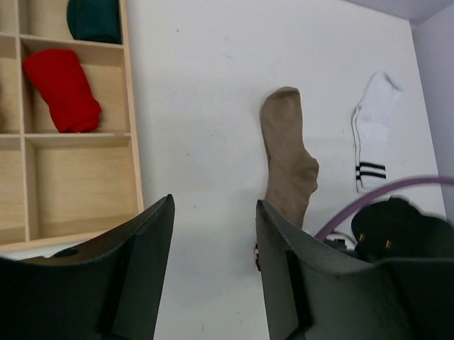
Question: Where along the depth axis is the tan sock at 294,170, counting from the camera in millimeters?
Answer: 469 mm

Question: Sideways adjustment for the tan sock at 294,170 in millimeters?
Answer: 118 mm right

